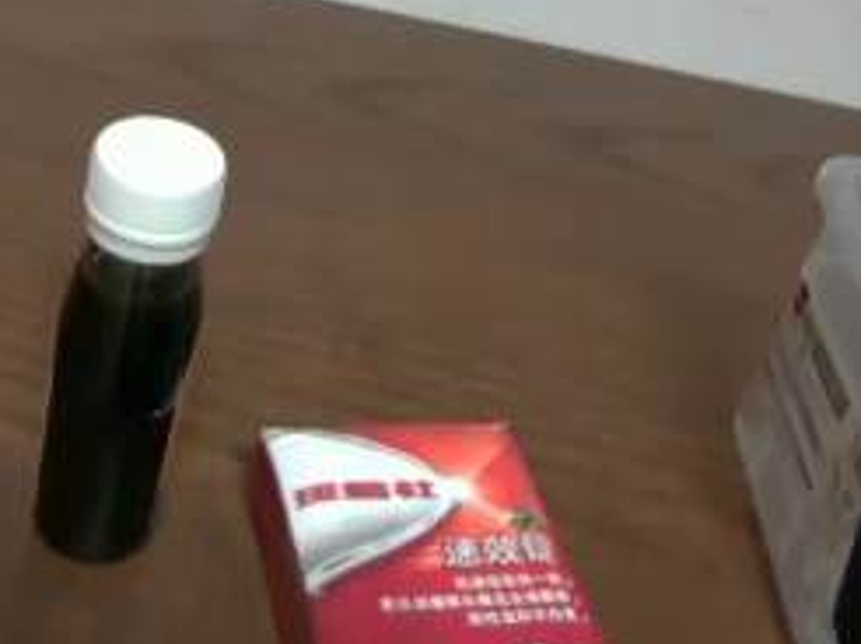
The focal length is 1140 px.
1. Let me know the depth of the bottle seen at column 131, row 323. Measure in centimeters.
Around 25.0 cm.
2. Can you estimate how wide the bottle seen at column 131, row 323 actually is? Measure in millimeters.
roughly 29 mm
